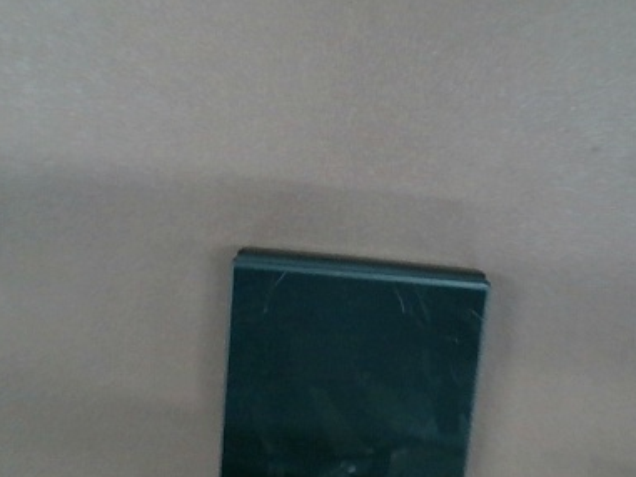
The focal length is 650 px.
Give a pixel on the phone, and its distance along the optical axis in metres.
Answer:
[354, 397], 0.178 metres

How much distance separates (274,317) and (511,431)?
3.19 inches

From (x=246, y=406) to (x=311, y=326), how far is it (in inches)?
1.17

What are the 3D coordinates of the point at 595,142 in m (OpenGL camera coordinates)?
(0.078, 0.027, -0.182)

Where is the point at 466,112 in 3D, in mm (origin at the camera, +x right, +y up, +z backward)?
(42, 35, -184)

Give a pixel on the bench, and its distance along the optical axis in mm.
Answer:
(297, 47), 186 mm

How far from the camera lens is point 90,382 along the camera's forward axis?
200 millimetres

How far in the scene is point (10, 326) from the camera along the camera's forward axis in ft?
0.656

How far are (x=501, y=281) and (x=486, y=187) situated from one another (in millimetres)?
28

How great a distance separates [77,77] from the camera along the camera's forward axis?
19.1cm

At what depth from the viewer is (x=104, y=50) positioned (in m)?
0.190

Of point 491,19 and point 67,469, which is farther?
point 67,469

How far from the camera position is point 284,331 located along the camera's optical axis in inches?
6.98

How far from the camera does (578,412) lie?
0.621 feet

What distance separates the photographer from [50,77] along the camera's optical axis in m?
0.192

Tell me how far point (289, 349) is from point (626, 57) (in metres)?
0.123

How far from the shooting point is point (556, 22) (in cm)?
18.0
